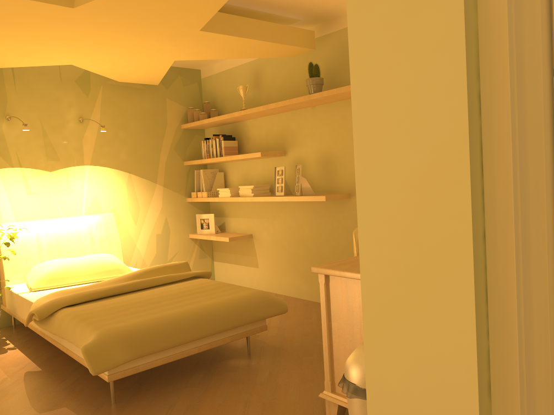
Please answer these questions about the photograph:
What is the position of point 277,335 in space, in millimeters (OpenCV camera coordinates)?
(0, 928, 3534)

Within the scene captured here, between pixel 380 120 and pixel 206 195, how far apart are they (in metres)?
3.95

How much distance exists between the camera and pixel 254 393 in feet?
8.53

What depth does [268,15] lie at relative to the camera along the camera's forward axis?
379 centimetres

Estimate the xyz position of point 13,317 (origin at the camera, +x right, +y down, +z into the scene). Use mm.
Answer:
(-2222, 933, 4120)

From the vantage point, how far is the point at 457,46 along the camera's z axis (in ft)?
3.68

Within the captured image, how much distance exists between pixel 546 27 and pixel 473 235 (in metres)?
0.52

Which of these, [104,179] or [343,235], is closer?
[343,235]

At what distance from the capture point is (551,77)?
1162 mm

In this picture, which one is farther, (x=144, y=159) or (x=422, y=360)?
(x=144, y=159)

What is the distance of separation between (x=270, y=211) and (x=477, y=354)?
3670mm

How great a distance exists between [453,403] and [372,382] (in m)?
0.25

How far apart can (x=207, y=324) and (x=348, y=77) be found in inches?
89.2

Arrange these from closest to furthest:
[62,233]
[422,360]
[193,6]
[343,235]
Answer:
[422,360]
[193,6]
[343,235]
[62,233]

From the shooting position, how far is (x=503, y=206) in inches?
44.7

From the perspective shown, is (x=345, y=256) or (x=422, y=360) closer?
(x=422, y=360)

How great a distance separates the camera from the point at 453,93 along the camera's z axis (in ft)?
3.74

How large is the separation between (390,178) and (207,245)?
14.5ft

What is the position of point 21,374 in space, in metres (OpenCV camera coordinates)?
(-1.61, 1.05, 3.09)

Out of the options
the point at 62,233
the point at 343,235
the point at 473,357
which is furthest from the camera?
the point at 62,233

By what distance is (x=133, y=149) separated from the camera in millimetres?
4961

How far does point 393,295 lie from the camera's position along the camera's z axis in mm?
1320

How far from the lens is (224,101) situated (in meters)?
5.19
